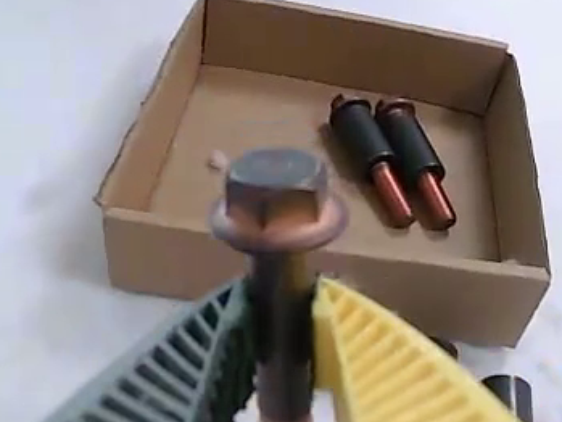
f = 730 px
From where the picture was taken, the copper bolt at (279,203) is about 11.1 centimeters away.
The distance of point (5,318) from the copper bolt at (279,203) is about 19.9 centimeters.
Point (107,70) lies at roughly 39.8 centimeters from the camera.
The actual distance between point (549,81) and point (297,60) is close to 17.3 centimeters.
